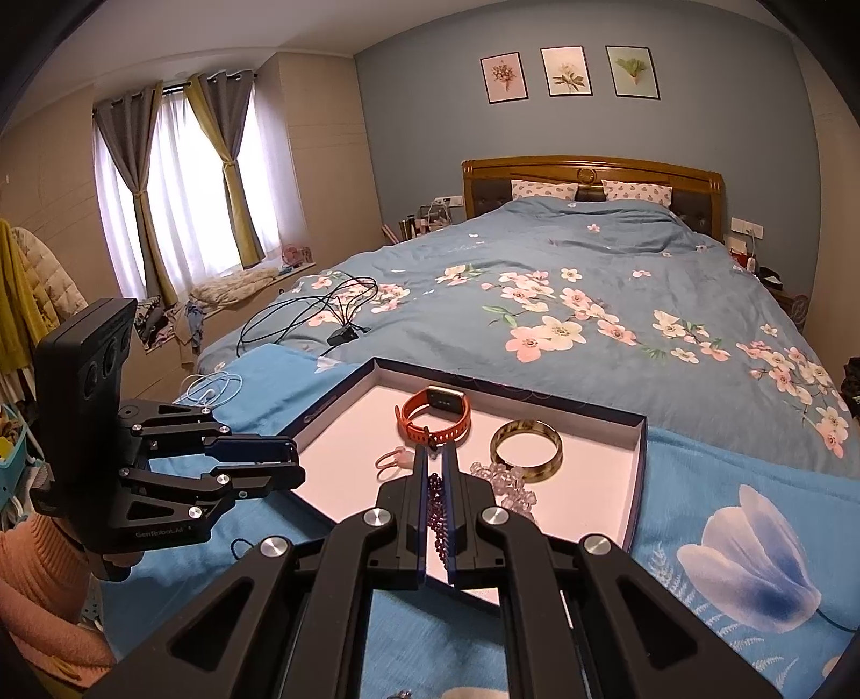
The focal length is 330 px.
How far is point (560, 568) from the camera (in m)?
0.064
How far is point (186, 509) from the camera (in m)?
0.114
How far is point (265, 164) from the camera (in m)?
2.046
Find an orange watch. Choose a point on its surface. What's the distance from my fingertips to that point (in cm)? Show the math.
Where the fingertips would meet: at (434, 463), depth ≈ 12.9 cm
Orange watch: at (443, 399), depth ≈ 31.8 cm
Ahead = object depth - fingertip depth = 31.8 - 12.9 = 18.9 cm
Right of the fingertips ≈ 1.0 cm
Down from the fingertips ≈ -1.1 cm
Distance = sqrt(ahead^2 + right^2 + down^2) = sqrt(18.9^2 + 1.0^2 + (-1.1)^2) = 19.0 cm
